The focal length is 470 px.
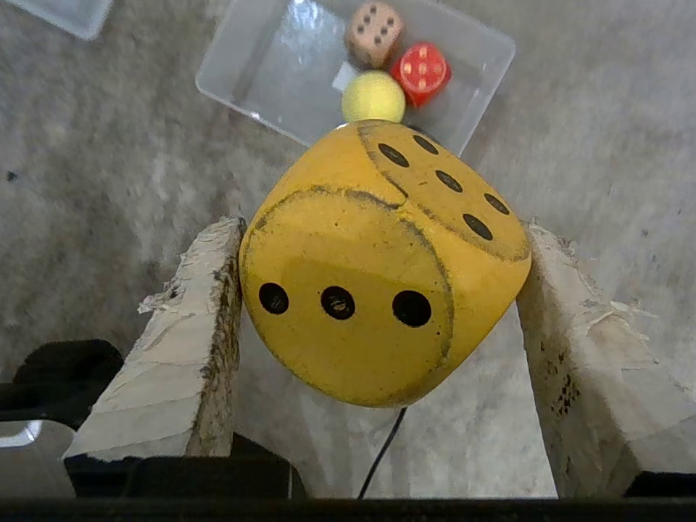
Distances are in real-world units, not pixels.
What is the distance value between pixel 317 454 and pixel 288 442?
3.7 cm

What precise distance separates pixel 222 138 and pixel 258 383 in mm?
289

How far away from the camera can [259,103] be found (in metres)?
0.521

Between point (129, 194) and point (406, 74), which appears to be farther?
point (129, 194)

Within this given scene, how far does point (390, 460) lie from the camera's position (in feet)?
1.806

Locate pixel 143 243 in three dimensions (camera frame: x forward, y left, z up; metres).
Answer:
(0.542, 0.240, 0.021)

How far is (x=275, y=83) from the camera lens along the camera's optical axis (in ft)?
1.701

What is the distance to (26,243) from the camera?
1.798 feet

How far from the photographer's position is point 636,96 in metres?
0.509

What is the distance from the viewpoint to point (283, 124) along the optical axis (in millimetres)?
521

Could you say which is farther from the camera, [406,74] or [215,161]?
[215,161]

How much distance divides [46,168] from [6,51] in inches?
5.53

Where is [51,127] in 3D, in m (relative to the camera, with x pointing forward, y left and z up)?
(0.534, 0.347, 0.155)

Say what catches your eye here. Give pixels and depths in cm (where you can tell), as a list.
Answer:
- tan die [373,32]: 46.2 cm
- clear box [280,66]
- yellow die [381,269]

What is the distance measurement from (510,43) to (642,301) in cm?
32.3

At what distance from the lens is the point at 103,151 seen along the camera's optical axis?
534 millimetres

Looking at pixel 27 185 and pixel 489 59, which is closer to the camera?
pixel 489 59

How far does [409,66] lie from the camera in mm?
461
